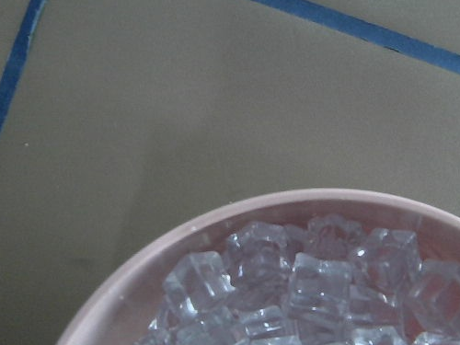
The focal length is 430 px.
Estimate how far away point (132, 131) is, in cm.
23.4
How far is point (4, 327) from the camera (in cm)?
23.3
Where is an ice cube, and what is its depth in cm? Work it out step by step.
Location: (196, 286)
Endpoints: (166, 299), (224, 269)
Size in the image = √((224 - 166)² + (299 - 269)²) = 65 px
Actual size ≈ 2.9 cm
Depth = focal length · actual size / size in the image = 430 · 2.9 / 65 = 19.2 cm
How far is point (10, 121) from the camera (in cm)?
23.2
